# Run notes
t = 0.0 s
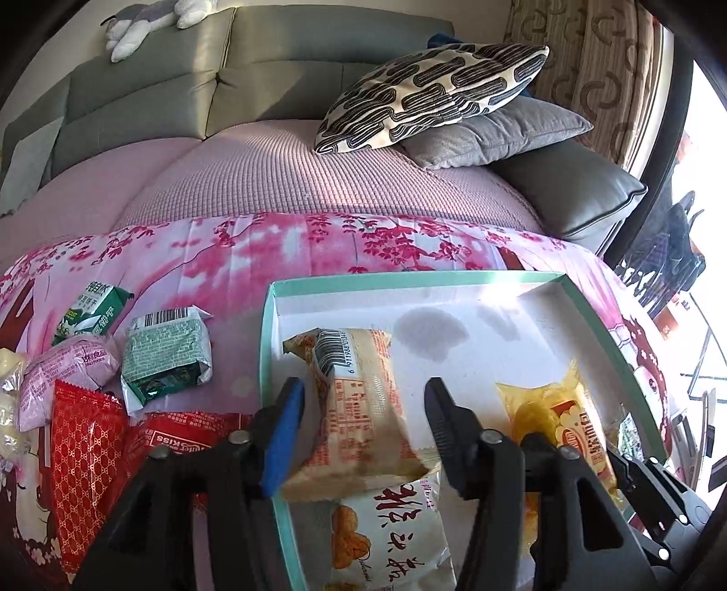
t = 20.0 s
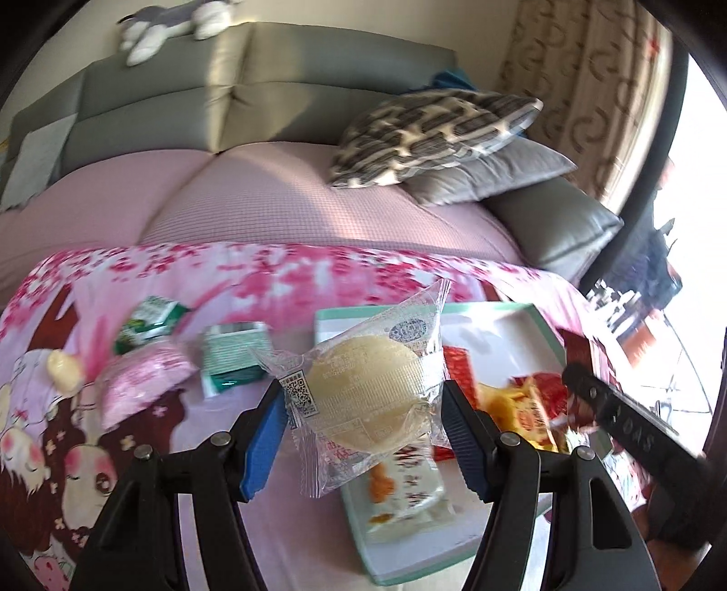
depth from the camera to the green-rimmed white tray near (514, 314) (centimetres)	34
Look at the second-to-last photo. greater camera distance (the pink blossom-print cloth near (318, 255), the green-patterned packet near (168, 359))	pink blossom-print cloth
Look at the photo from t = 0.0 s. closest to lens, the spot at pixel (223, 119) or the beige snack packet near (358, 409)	beige snack packet near (358, 409)
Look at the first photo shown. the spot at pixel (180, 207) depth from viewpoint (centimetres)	29
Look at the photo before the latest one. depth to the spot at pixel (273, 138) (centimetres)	43
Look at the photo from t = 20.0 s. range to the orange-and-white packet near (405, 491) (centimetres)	16
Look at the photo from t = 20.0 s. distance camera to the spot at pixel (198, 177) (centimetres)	49
